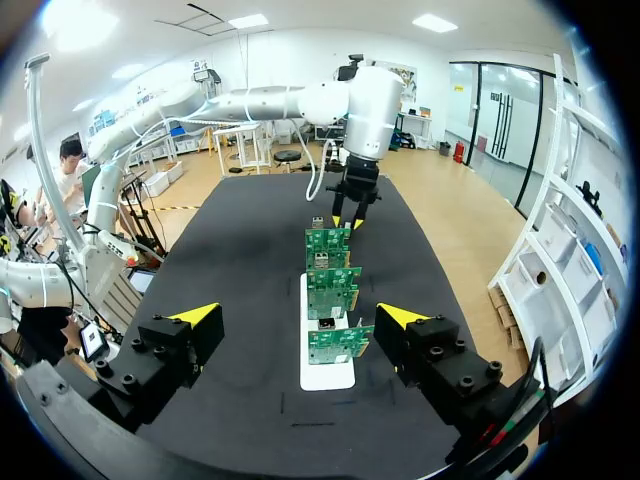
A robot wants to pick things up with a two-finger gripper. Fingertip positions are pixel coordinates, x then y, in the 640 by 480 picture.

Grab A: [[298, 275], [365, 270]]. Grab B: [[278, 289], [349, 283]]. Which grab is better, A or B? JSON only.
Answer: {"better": "A", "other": "finger_hits_object"}

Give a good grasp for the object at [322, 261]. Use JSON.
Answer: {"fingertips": [[298, 277], [365, 272]]}

